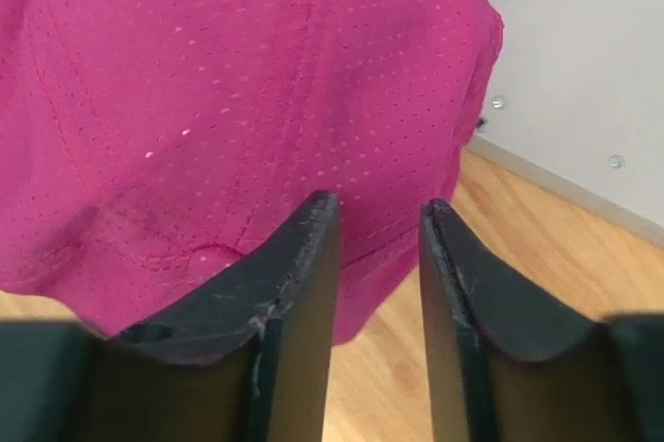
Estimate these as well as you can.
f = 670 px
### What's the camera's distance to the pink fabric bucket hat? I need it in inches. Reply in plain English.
From the viewpoint of this photo, the pink fabric bucket hat is 6.2 in away.

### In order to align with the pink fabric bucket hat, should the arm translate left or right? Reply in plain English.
In the photo, the pink fabric bucket hat is found to the left of the gripper.

